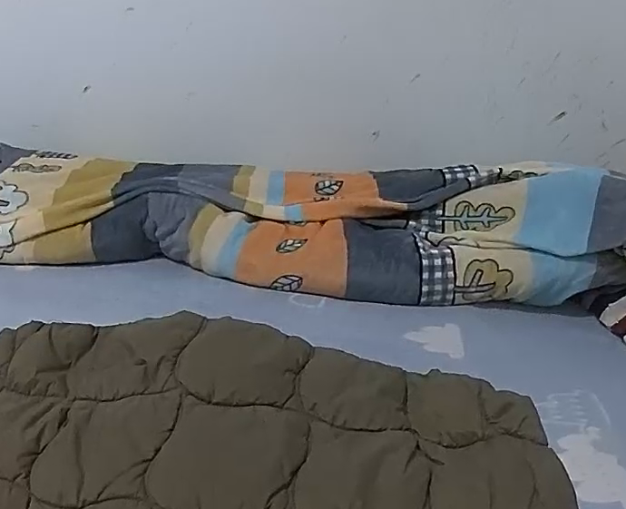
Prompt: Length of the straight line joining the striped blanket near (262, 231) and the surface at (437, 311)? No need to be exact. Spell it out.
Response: Twelve inches

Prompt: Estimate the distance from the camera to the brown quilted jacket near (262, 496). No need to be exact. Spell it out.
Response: Twelve inches

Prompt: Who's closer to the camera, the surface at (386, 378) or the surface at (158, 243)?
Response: The surface at (386, 378)

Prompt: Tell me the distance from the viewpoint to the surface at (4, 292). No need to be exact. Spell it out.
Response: Thirty-one inches

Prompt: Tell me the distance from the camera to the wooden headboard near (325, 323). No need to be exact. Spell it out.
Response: No wooden headboard in view

